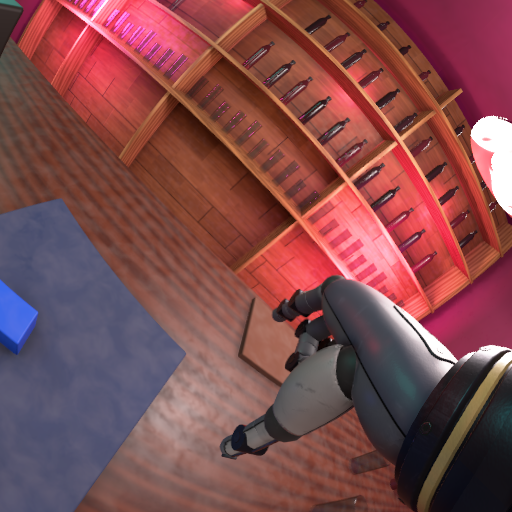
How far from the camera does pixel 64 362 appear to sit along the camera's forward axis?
0.932 feet

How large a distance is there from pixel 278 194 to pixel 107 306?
154.7cm

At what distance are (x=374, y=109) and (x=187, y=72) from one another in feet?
4.458

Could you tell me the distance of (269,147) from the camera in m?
1.948

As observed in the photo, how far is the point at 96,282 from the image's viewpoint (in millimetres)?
416

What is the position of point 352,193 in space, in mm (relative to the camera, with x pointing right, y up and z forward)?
(810, 525, 2018)

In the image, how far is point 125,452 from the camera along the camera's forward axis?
11.11 inches

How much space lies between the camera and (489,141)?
60.6cm

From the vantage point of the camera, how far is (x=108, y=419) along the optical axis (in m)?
0.282

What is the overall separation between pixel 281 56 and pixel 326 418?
2.226 m

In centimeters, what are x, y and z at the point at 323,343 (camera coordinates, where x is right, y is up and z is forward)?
(4.9, -6.3, 17.5)

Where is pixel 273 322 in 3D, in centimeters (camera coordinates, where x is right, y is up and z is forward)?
(5.8, -22.0, 83.1)

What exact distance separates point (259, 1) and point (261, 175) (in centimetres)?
136.4

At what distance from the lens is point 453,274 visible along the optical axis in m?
2.072

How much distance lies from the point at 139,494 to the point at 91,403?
165 millimetres

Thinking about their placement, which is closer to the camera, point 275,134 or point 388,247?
point 275,134

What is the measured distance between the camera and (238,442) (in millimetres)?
117

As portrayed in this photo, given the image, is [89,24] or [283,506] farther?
[89,24]

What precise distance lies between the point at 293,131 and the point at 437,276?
6.662ft

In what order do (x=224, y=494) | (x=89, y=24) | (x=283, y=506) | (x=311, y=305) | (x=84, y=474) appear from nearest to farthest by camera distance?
(x=311, y=305)
(x=84, y=474)
(x=224, y=494)
(x=283, y=506)
(x=89, y=24)

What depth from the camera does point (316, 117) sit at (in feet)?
5.866

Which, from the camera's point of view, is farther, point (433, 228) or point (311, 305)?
point (433, 228)

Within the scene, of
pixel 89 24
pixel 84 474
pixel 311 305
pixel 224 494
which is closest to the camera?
pixel 311 305
